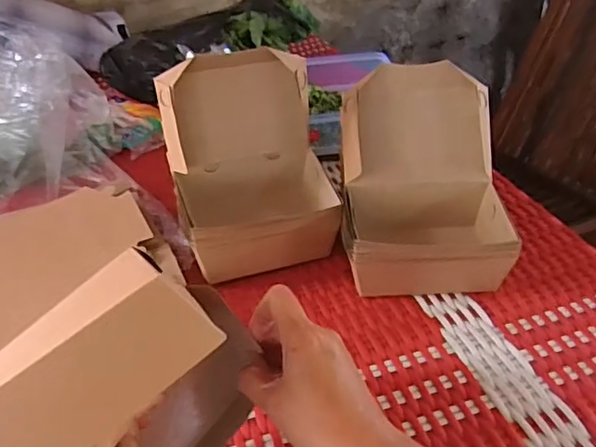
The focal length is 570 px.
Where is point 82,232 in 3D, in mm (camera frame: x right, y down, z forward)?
(-221, 9, 582)

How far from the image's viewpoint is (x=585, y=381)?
433 mm

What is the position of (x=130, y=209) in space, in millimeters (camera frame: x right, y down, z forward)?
(-175, -15, 598)

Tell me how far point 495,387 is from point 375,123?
260 millimetres

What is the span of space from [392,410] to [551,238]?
261 mm

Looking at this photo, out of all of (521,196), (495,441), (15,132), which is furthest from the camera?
(15,132)

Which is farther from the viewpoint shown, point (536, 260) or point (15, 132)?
point (15, 132)

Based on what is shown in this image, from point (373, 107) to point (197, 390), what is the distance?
304mm

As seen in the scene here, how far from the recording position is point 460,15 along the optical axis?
1.506m

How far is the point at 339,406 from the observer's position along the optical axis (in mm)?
330

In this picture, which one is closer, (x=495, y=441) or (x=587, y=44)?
(x=495, y=441)

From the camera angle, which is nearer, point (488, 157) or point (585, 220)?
point (488, 157)

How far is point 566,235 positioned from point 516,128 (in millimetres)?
850

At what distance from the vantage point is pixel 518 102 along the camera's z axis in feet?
4.410

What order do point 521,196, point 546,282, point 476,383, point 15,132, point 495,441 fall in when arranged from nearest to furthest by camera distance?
point 495,441, point 476,383, point 546,282, point 521,196, point 15,132

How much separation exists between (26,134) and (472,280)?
57.0 centimetres

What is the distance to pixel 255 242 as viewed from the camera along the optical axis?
52.0 cm

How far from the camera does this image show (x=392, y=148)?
550 millimetres

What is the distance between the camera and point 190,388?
1.351ft

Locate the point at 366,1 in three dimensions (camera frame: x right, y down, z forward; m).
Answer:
(0.168, -0.544, 1.399)

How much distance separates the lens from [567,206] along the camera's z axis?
1.142 m

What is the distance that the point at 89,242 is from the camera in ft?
1.873

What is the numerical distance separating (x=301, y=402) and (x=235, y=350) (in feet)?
0.319
